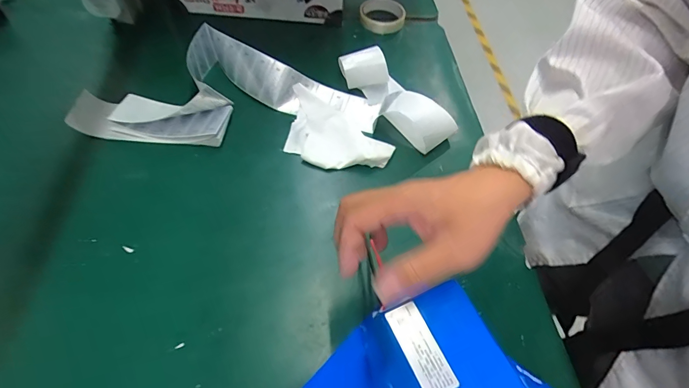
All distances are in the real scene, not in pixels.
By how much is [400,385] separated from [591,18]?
1.204 ft

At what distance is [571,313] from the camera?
486mm

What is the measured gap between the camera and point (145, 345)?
0.39 metres

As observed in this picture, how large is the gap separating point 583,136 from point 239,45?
19.09 inches

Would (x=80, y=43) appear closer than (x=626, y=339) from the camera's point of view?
No

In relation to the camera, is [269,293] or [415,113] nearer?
[269,293]

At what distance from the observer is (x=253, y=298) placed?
1.403ft

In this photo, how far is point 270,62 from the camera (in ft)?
1.88

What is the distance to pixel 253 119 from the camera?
57.3cm

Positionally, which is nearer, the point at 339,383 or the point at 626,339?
the point at 339,383

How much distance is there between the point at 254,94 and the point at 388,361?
0.43m

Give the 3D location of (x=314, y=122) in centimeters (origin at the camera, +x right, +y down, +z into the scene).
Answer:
(-4.6, -10.8, 57.2)

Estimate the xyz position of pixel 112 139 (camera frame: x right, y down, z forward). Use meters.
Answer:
(-0.330, -0.077, 0.538)

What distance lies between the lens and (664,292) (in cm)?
37.5

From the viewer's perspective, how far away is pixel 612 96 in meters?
0.28

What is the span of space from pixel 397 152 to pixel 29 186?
591 millimetres

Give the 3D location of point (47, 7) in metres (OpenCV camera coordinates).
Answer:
(-0.493, -0.310, 0.627)

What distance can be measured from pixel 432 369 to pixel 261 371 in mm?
201

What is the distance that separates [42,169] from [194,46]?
33.6 cm

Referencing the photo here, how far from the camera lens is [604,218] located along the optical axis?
1.485 feet

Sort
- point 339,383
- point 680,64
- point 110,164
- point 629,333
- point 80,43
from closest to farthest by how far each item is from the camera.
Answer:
1. point 680,64
2. point 339,383
3. point 629,333
4. point 110,164
5. point 80,43

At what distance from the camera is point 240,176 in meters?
0.51

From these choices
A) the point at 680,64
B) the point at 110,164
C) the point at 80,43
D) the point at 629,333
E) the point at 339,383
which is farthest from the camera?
the point at 80,43
